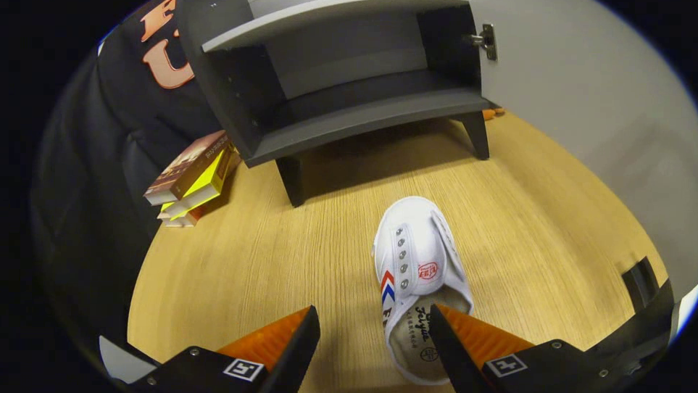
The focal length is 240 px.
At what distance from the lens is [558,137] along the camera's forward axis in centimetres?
16.2

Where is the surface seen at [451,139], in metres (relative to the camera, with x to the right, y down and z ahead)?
(0.209, -0.139, 0.448)

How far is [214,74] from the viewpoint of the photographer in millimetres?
241

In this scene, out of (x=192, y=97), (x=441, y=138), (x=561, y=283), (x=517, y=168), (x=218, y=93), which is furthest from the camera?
(x=192, y=97)

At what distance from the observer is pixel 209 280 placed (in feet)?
1.143

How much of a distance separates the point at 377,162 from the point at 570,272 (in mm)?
389

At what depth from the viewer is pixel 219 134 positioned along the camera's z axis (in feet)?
1.877

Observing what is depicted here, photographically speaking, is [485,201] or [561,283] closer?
[561,283]

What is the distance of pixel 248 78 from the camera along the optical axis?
344 millimetres

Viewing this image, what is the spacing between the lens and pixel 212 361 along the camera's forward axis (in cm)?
6.3

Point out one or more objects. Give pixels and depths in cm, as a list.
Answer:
- dark grey shoe cabinet (340,75): 52.3 cm
- wooden tabletop (252,262): 35.0 cm

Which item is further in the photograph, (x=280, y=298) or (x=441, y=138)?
(x=441, y=138)

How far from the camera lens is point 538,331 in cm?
14.8

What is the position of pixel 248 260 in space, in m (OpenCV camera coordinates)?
(-0.168, 0.117, 0.356)

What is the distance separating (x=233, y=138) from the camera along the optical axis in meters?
0.308

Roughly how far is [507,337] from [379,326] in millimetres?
171

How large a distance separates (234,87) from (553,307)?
0.534 meters

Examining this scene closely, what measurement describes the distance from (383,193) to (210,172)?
0.389 meters
